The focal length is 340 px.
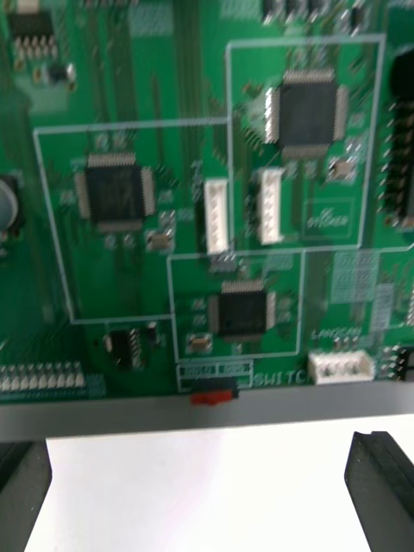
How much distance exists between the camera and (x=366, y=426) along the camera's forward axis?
0.24 metres

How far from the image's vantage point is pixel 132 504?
0.26 m

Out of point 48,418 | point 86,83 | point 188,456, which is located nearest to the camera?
point 86,83

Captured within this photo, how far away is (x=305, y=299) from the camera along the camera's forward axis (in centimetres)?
6.9

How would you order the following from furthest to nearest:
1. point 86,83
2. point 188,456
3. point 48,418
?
point 188,456, point 48,418, point 86,83

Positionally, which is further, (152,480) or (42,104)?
(152,480)

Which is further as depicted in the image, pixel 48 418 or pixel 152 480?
pixel 152 480

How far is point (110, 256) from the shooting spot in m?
0.06

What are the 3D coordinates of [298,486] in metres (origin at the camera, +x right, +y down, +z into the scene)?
(0.075, 0.162, 0.259)

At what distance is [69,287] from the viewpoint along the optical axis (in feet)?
0.22

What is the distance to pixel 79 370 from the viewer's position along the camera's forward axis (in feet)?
0.24

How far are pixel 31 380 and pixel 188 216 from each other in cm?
5.0

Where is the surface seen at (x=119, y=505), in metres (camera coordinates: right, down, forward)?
(-0.063, 0.175, 0.256)

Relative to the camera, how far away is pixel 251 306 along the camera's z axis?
68 mm

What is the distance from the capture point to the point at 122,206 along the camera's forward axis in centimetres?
6.0

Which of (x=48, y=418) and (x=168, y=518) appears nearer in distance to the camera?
(x=48, y=418)

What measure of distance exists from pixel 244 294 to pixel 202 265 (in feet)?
0.03

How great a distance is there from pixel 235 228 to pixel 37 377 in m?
0.05

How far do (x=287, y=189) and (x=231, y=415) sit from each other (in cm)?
5.2

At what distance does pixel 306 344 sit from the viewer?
7.3 cm

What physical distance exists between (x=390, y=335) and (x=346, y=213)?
0.03m

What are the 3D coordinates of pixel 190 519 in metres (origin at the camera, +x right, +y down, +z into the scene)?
(-0.009, 0.191, 0.264)
